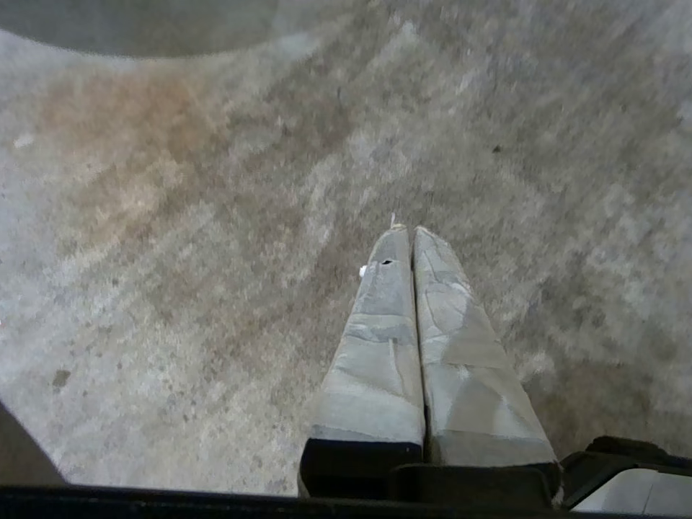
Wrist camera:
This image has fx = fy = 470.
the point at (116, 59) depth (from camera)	70.6 centimetres
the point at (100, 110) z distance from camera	68.8 centimetres
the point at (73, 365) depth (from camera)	61.1 centimetres
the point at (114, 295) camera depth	63.1 centimetres
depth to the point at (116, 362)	61.2 centimetres
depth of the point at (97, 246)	64.5 centimetres
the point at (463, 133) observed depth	68.6 centimetres
